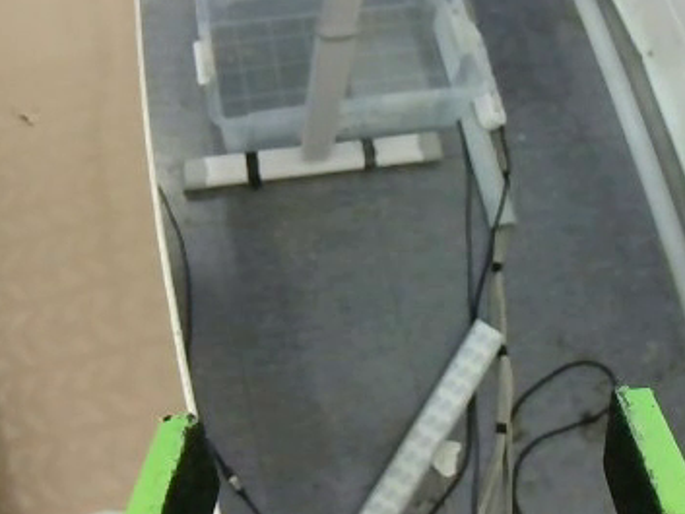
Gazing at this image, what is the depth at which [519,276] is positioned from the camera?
52.29 inches

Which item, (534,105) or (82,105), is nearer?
(82,105)

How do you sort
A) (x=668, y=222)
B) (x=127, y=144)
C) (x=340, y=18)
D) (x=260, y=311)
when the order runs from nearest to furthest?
(x=127, y=144), (x=340, y=18), (x=260, y=311), (x=668, y=222)

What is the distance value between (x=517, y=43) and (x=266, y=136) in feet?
2.023

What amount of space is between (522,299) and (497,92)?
460mm

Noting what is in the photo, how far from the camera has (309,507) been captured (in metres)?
1.166

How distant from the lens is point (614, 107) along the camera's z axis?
1472 mm

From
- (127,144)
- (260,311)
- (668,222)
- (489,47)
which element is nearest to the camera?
(127,144)

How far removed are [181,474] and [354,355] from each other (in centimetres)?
114.6

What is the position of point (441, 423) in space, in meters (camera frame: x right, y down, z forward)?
(0.166, 0.289, 1.193)

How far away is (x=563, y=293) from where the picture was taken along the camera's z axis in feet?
4.342

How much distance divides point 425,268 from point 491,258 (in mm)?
130

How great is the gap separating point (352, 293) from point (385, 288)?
6.2 cm

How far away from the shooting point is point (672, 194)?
1381 millimetres

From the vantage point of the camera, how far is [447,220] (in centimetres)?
135.4

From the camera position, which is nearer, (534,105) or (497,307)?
(497,307)

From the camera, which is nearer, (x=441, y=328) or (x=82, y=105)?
(x=82, y=105)

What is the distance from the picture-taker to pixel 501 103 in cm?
144.6

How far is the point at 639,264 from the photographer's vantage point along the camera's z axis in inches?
53.29

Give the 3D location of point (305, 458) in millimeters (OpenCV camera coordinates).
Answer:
(-69, 348, 1194)

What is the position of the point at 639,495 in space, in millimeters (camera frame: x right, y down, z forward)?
(47, 40, 104)

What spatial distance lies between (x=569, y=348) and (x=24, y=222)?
44.14 inches

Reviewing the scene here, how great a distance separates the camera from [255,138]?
1330 millimetres
